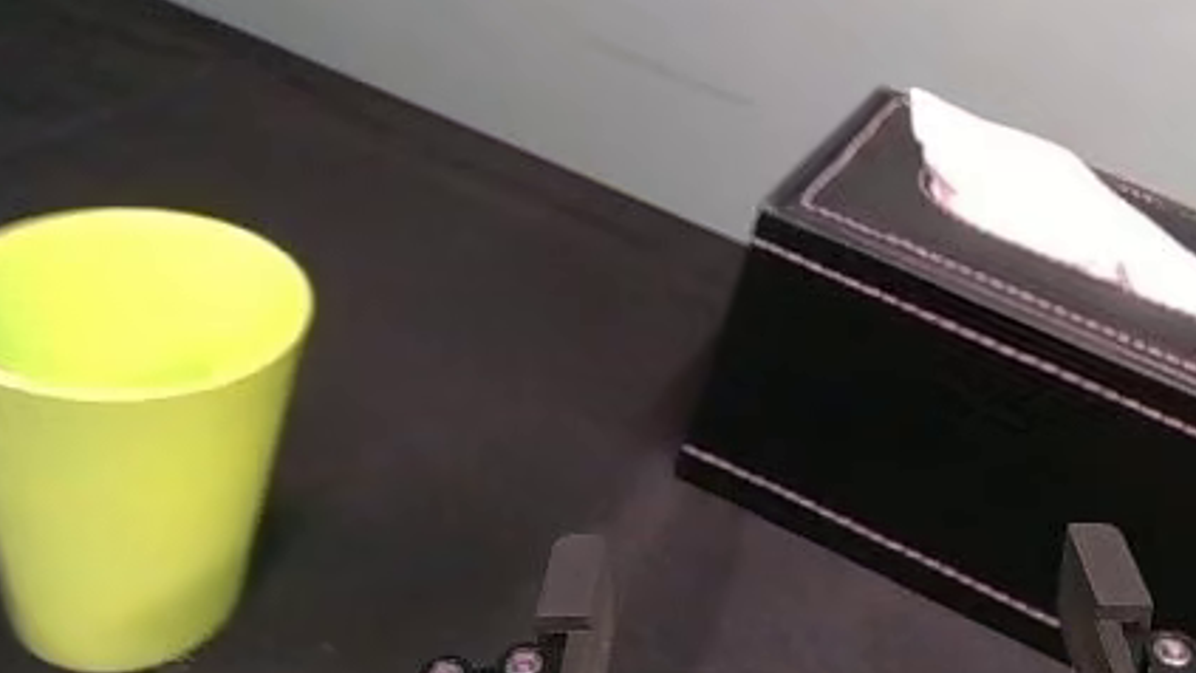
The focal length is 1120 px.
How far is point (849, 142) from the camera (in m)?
0.341
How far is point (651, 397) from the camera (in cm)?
36.4
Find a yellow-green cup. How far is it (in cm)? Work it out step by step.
Position in the image: (117, 346)
Edge pixels: (89, 211), (211, 632)
Apparent size = √((211 − 89)² + (632 − 211)²) = 438 px
Actual size ≈ 9.4 cm
Distance = focal length × actual size / apparent size = 1120 × 9.4 / 438 = 24.0 cm
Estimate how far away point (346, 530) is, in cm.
28.2
